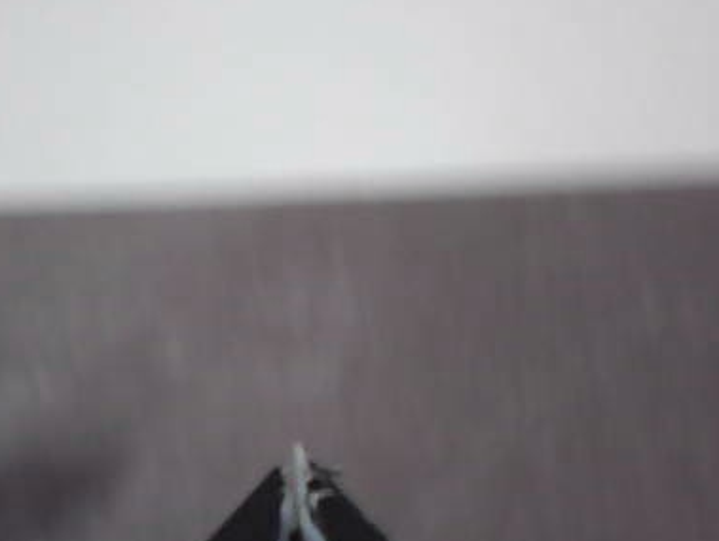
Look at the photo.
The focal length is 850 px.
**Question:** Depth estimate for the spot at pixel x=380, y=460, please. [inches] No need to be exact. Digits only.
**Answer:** 15

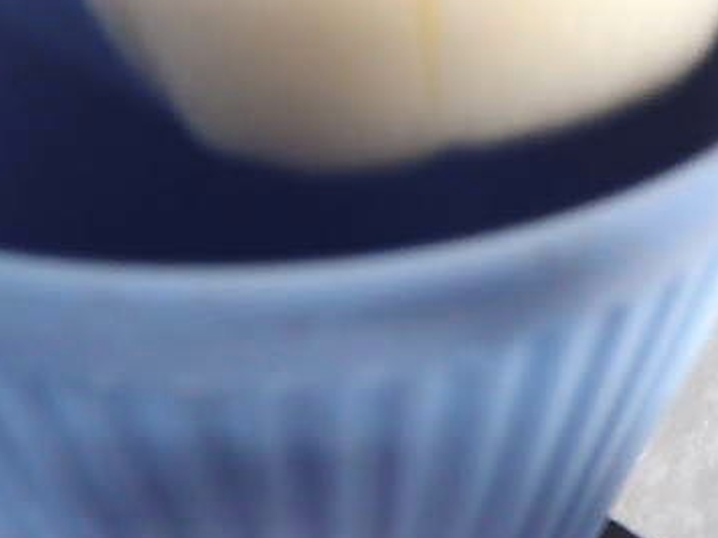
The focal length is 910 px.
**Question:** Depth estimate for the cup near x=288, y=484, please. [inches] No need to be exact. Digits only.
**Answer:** 2

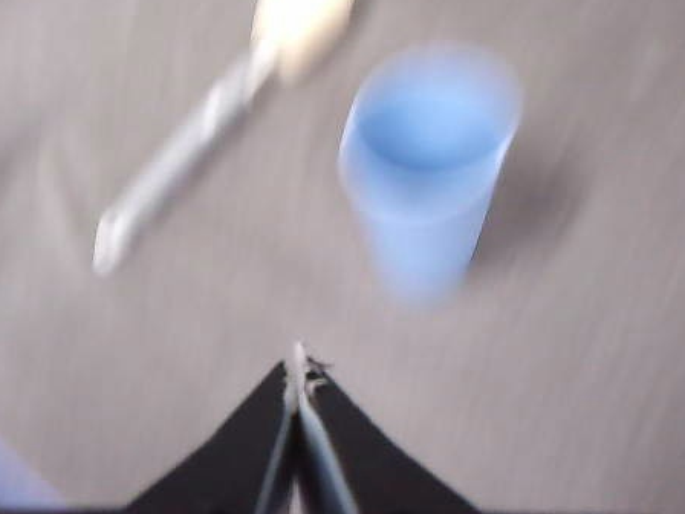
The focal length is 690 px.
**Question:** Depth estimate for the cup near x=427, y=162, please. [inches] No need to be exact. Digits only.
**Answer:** 16

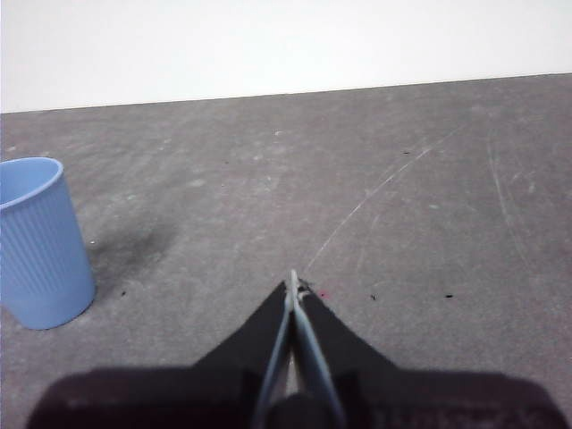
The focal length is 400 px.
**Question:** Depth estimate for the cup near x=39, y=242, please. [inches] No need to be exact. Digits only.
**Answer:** 10

